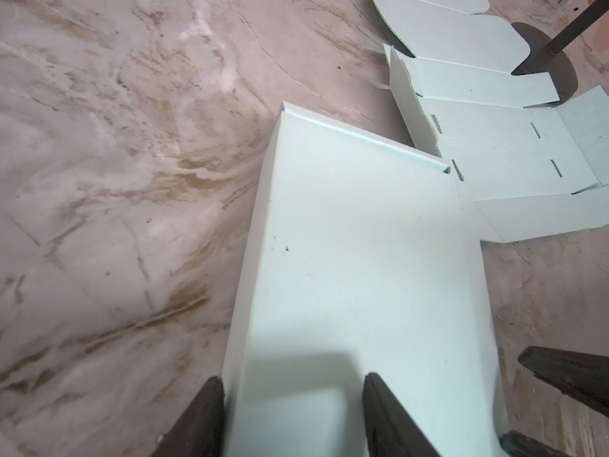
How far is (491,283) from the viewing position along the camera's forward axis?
0.20 m

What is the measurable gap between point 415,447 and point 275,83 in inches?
8.10

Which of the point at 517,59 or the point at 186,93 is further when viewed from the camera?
the point at 517,59

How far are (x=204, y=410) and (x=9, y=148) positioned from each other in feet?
0.48

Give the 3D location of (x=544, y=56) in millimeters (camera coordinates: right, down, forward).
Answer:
(283, -190, 345)

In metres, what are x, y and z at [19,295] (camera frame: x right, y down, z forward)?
(-0.116, 0.025, 0.105)

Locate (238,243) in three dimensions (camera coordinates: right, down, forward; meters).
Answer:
(-0.036, 0.008, 0.146)

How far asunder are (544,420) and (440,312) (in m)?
0.13

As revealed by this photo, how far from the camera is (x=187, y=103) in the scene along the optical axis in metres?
0.17

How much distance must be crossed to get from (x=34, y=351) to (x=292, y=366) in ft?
0.34

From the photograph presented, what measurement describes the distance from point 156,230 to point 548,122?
0.40 m

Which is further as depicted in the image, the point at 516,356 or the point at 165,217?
the point at 516,356

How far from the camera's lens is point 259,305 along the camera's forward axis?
9.3cm

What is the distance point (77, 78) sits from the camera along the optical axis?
0.15 metres

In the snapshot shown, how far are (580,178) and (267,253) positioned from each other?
1.172 ft

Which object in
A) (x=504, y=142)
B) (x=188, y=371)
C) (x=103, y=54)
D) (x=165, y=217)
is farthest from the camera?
(x=504, y=142)

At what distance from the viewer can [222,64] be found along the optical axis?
19.0 centimetres

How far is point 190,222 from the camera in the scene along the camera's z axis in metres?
0.14

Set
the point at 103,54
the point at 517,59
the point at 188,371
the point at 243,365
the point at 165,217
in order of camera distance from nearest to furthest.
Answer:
the point at 243,365 < the point at 188,371 < the point at 165,217 < the point at 103,54 < the point at 517,59

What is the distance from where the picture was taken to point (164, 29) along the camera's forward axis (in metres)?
0.18

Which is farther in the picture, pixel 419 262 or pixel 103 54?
pixel 103 54

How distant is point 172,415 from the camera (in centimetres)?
10.8

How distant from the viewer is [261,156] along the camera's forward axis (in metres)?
0.17
